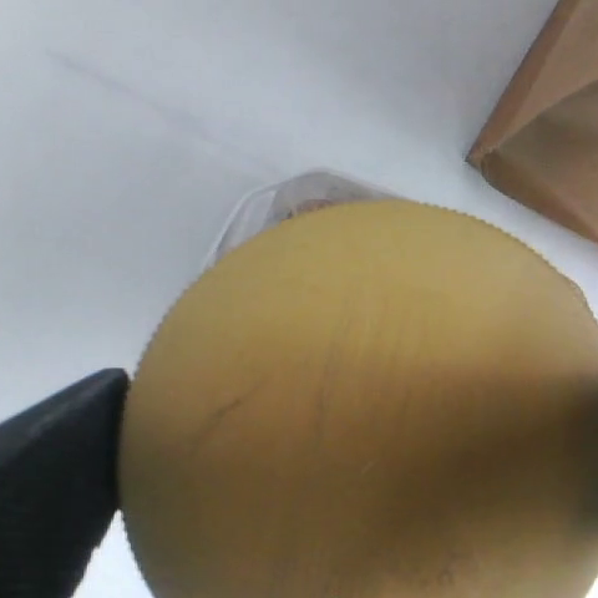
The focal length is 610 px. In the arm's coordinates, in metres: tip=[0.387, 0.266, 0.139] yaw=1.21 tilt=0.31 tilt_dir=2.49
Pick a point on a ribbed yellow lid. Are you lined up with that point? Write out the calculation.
Ribbed yellow lid: pixel (375, 412)
Spot straight below the gripper: (387, 446)
Offset right in the picture ≈ -0.004 m
Offset up in the picture ≈ 0.009 m
Picture right, in the arm's axes = (cos(yaw), sin(yaw)) = (cos(1.21), sin(1.21)) = (0.353, 0.936)
Picture up, in the arm's axes = (-sin(yaw), cos(yaw)) = (-0.936, 0.353)
Move = offset right × picture right + offset up × picture up = -0.004 × (0.353, 0.936) + 0.009 × (-0.936, 0.353) = (-0.010, -0.001) m
Target = tip + move = (0.387, 0.266) + (-0.010, -0.001) = (0.377, 0.265) m
Distance to move = √((-0.010)² + (-0.001)²) = 0.010 m
Lined up (within 0.02 m)? 0.010 < 0.02, so yes
